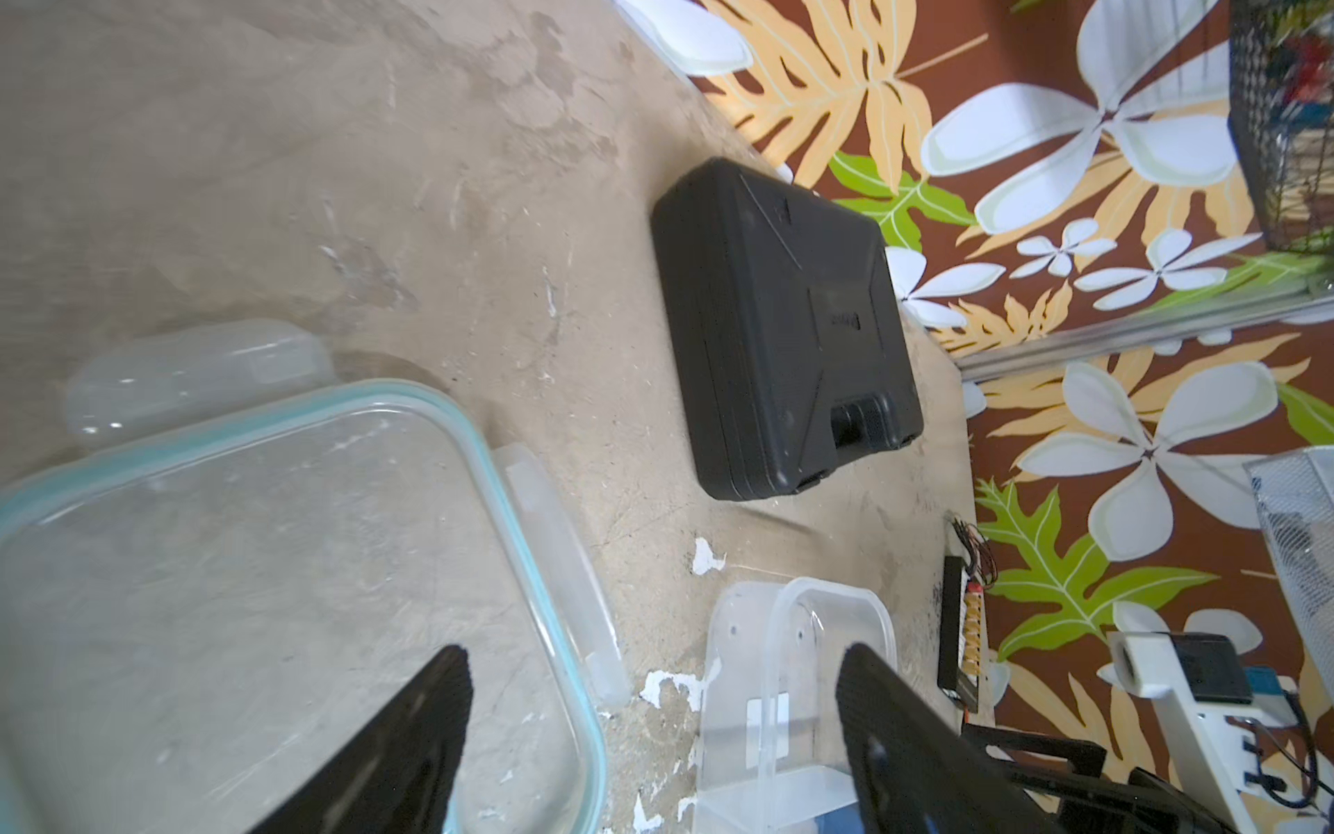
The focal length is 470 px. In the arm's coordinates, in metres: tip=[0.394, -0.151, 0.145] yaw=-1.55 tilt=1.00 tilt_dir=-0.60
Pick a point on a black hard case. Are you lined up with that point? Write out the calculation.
Black hard case: at (799, 392)
Going straight down, the gripper lands at: (444, 618)
Gap right in the picture ≈ 0.163 m
Gap up in the picture ≈ 0.110 m
Picture right, in the arm's axes = (cos(yaw), sin(yaw)) = (cos(-1.55), sin(-1.55)) = (0.021, -1.000)
Picture up, in the arm's axes = (-sin(yaw), cos(yaw)) = (1.000, 0.021)
Move = gap right · picture right + gap up · picture up = 0.163 · (0.021, -1.000) + 0.110 · (1.000, 0.021) = (0.113, -0.161) m
Goal = tip + move = (0.394, -0.151) + (0.113, -0.161) = (0.507, -0.312) m
Length of the move = √(0.113² + (-0.161)²) = 0.197 m
Lined up (within 0.02 m)? 0.197 ≥ 0.02, so no
